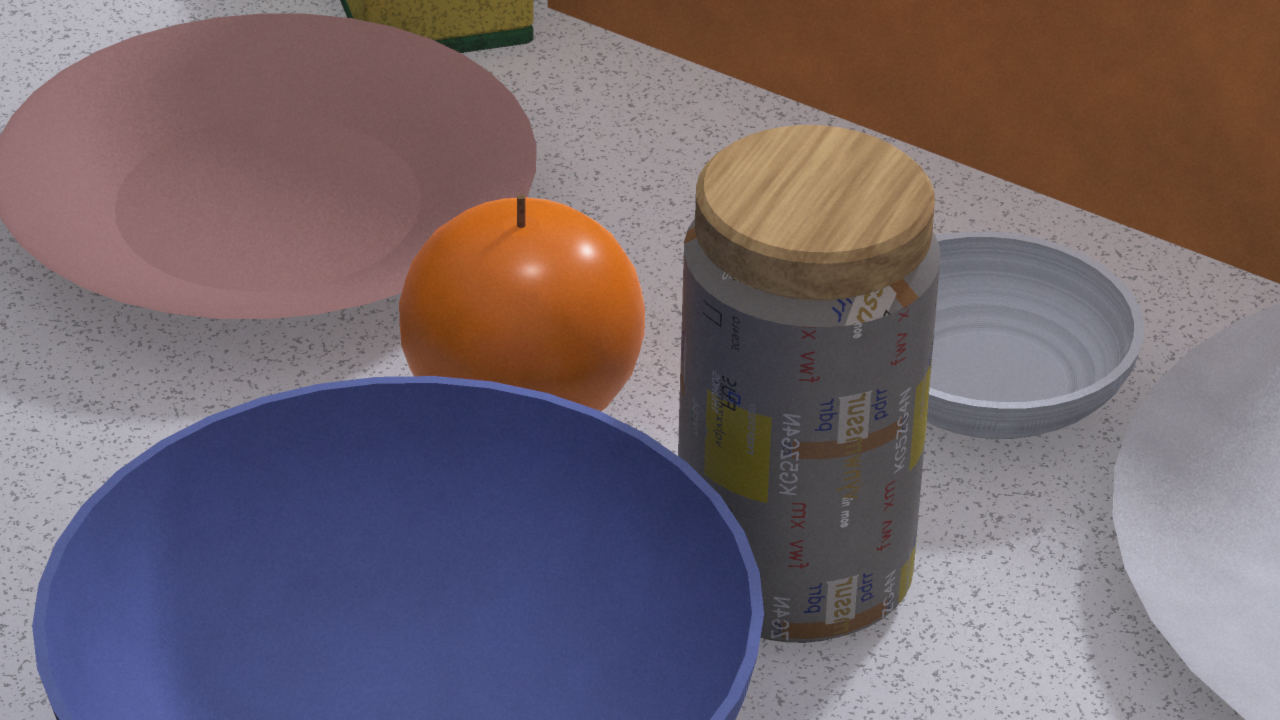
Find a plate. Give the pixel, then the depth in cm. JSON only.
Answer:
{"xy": [257, 163], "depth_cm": 110.2}

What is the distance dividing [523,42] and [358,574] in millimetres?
304

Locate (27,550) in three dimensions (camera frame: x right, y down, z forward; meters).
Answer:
(-0.174, 0.054, 0.953)

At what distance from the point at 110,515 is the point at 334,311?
0.19 m

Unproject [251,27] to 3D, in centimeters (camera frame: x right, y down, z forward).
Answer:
(-13.2, -11.3, 113.8)

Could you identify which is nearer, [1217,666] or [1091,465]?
[1217,666]

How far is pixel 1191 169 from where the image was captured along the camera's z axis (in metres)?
1.06

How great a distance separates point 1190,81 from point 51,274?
0.36 m

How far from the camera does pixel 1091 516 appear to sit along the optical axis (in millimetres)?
972

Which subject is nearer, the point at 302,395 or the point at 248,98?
the point at 302,395

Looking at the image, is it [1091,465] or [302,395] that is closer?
[302,395]

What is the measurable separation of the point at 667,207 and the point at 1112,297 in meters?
0.16

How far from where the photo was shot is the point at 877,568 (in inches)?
35.92

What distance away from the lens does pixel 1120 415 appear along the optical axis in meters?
1.01

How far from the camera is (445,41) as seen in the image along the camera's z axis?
116.0 centimetres

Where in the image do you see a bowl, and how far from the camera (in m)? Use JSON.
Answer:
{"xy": [1026, 336], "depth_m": 1.033}

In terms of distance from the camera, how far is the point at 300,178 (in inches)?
43.12

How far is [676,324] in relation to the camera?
41.04 inches

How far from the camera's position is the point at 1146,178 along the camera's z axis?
3.522 feet
